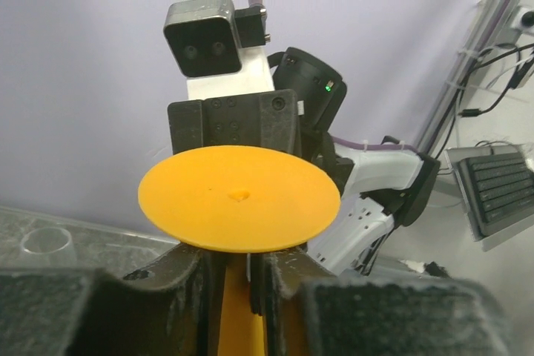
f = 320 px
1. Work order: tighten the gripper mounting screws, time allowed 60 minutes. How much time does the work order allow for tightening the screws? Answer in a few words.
60 minutes
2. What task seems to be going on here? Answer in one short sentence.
A robot gripper seems to be holding a yellow-orange object with a flat round top, with another robot arm facing it.
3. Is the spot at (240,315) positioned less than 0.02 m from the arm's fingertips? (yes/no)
no
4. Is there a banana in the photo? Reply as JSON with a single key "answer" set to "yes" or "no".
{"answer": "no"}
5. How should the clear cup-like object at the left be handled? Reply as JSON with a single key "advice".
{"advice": "Grip it gently by its sides and keep it upright, so that it doesn't crack or tip over."}
